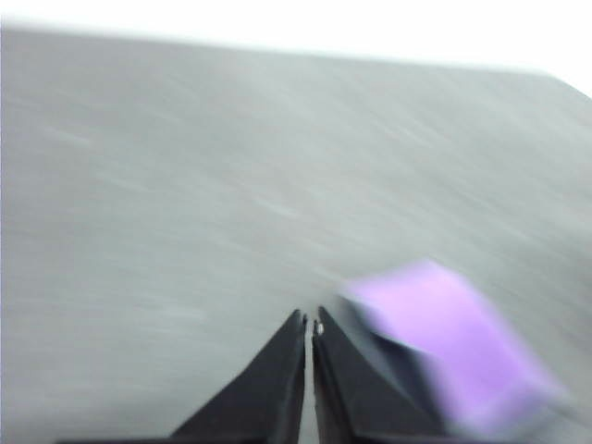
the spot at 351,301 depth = 33.9 cm
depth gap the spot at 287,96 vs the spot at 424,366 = 30.5 cm
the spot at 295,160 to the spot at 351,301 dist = 19.9 cm
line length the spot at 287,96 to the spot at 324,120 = 7.1 cm
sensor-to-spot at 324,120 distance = 56.8 cm
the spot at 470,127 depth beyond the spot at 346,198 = 20.9 cm
